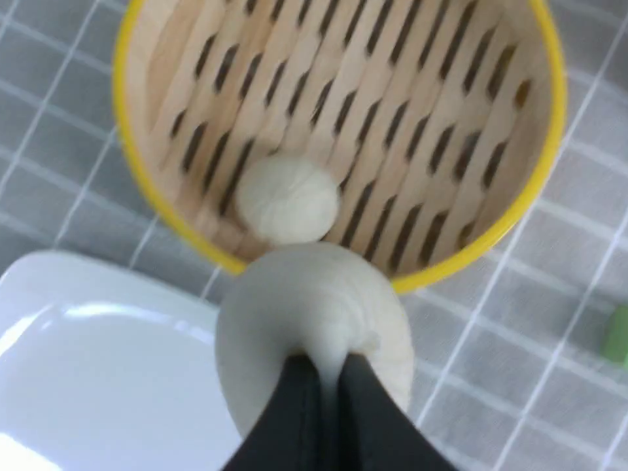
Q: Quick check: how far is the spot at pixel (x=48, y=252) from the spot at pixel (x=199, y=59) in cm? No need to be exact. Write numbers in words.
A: fifteen centimetres
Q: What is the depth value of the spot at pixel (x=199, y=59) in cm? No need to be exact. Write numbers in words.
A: thirty-four centimetres
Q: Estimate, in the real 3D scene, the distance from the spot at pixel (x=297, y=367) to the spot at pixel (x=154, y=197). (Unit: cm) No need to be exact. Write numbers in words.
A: twenty centimetres
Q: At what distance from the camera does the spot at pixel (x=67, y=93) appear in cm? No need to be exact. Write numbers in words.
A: thirty-seven centimetres
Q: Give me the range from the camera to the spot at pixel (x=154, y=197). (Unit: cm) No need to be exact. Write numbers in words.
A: twenty-nine centimetres
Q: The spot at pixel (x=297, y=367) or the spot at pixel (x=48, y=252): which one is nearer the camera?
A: the spot at pixel (x=297, y=367)
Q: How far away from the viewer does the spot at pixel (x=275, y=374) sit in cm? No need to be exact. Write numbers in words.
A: twelve centimetres
